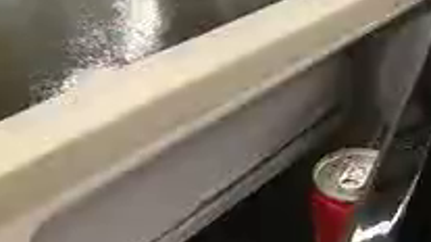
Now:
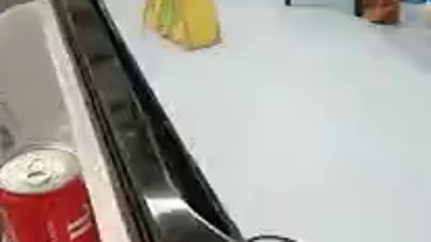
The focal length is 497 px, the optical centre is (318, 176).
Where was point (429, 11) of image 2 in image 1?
out of view
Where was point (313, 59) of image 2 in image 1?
out of view
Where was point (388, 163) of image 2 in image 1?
out of view
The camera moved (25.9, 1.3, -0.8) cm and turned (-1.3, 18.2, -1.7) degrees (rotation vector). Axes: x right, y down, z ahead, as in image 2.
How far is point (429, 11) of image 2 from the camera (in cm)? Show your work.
Same point in image 1: out of view, so can't triangulate
Estimated depth ≈ 317.4 cm
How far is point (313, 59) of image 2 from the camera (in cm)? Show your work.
Same point in image 1: out of view, so can't triangulate
Estimated depth ≈ 240.7 cm
